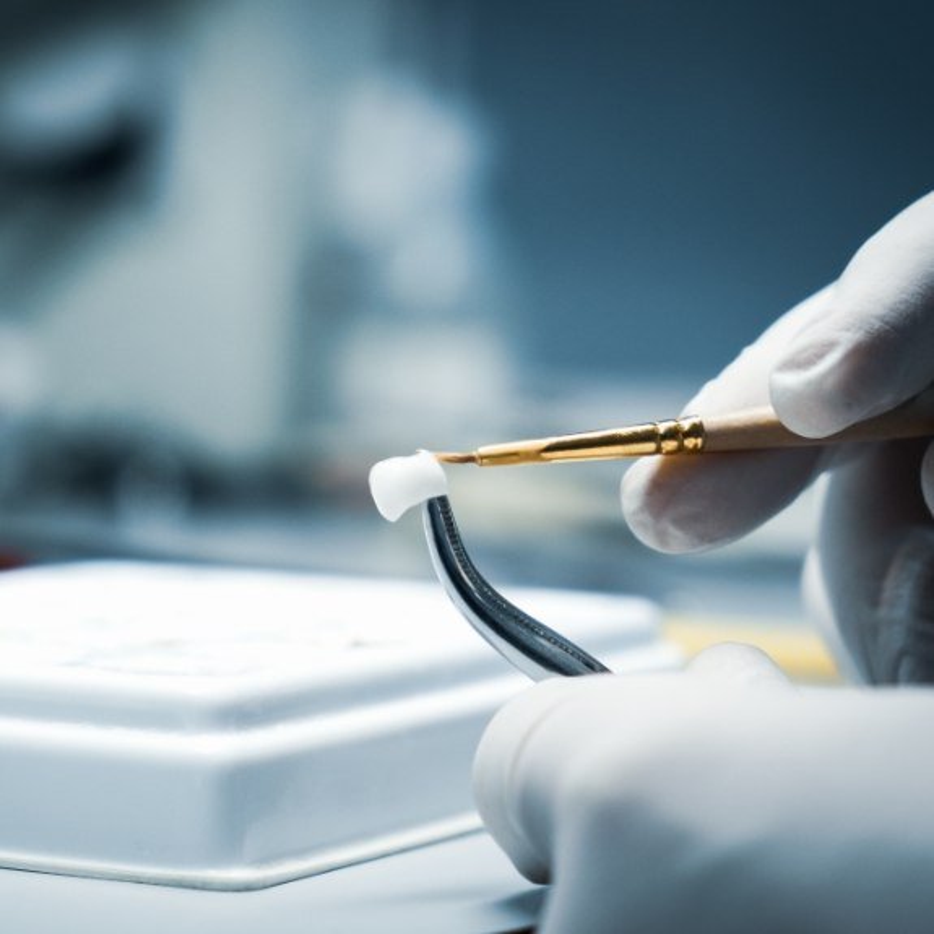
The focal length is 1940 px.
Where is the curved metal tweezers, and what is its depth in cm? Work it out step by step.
Pixel: (496, 608)
Endpoints: (423, 505), (562, 674)
Apparent span = sqrt((562 - 423)^2 + (674 - 505)^2) = 219 px
Actual span ≈ 2.8 cm
Distance from the camera = focal length * actual span / apparent span = 1940 * 2.8 / 219 = 24.8 cm
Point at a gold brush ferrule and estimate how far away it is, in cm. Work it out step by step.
Pixel: (600, 444)
Endpoints: (471, 458), (702, 434)
Apparent span = sqrt((702 - 471)^2 + (458 - 434)^2) = 232 px
Actual span ≈ 3.0 cm
Distance from the camera = focal length * actual span / apparent span = 1940 * 3.0 / 232 = 25.1 cm
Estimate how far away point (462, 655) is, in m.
0.275
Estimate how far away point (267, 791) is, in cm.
23.9
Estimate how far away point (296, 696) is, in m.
0.248
